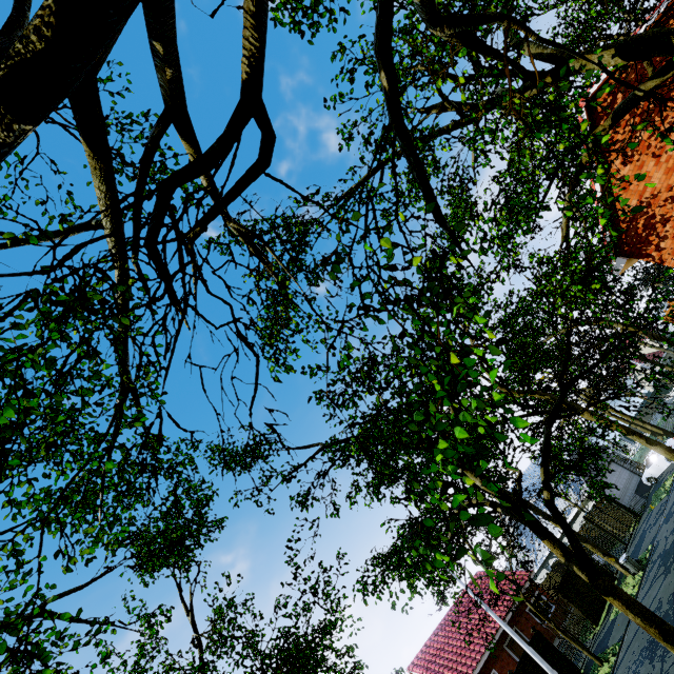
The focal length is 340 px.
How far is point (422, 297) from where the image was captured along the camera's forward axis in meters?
3.20

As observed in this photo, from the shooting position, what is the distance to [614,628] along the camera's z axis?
58.5ft

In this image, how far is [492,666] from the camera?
22516 millimetres

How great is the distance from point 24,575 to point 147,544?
18.7 feet

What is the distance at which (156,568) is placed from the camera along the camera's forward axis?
12086mm

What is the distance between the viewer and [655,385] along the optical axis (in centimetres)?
917

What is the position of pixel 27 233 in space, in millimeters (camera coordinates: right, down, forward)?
(-3959, -1329, 4316)

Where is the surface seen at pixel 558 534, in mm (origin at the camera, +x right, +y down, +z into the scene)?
(22037, 19629, 33500)

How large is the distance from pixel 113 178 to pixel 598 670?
1073 inches

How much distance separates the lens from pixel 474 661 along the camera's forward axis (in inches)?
877

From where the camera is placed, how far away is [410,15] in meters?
6.79

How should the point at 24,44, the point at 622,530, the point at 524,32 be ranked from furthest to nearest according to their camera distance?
the point at 622,530 > the point at 524,32 > the point at 24,44

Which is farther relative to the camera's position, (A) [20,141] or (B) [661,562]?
(B) [661,562]

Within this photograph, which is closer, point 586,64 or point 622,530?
point 586,64

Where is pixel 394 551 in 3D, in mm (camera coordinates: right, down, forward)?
(1849, 6906, 10859)

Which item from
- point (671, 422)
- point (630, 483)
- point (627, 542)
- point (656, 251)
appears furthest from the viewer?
point (671, 422)

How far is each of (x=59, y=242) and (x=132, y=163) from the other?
3.93 meters

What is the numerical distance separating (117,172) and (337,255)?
6336 millimetres

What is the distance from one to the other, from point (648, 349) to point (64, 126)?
84420mm

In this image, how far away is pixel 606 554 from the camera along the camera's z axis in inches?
828

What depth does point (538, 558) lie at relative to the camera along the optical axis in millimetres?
36469

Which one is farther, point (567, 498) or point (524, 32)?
point (567, 498)

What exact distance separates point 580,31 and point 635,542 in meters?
33.0
